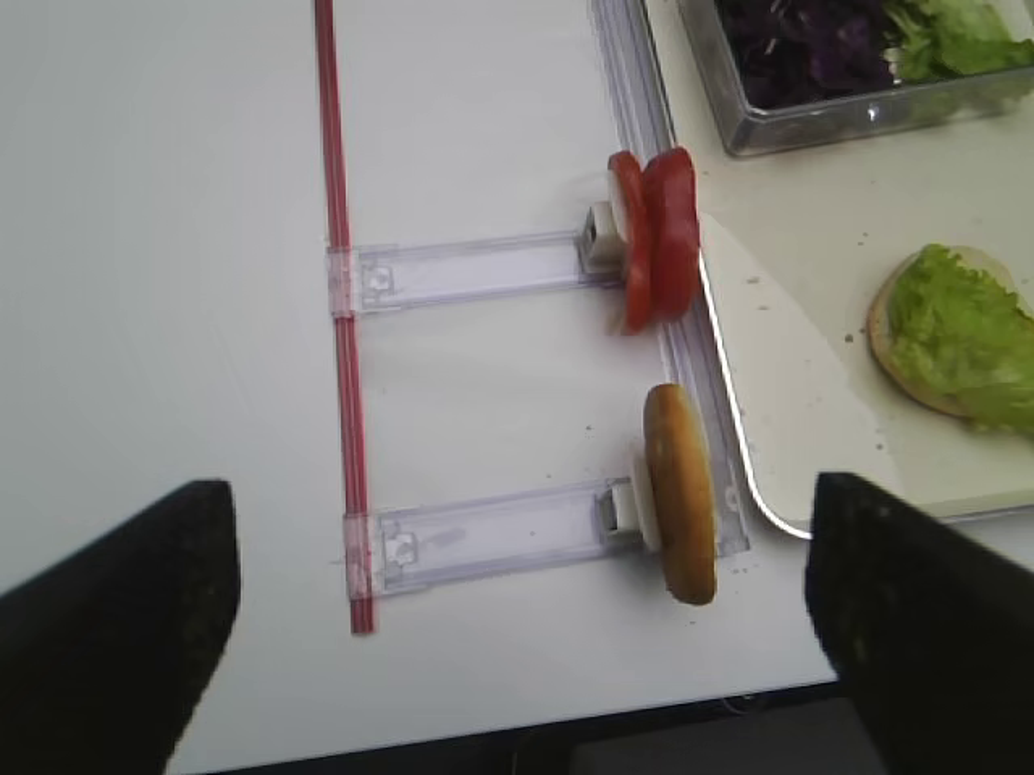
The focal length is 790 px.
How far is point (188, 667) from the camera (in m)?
0.105
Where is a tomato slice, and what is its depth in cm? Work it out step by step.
Location: (669, 178)
Edge pixels: (667, 151), (678, 317)
Span in pixels = √((678 − 667)² + (317 − 151)²) = 166 px
Physical span ≈ 7.9 cm
Depth = focal length × physical span ÷ span in pixels = 790 × 7.9 ÷ 166 = 37.6 cm
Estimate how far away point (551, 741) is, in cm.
35.0
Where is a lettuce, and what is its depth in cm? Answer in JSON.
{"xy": [963, 335], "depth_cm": 37.6}
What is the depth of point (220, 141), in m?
0.441
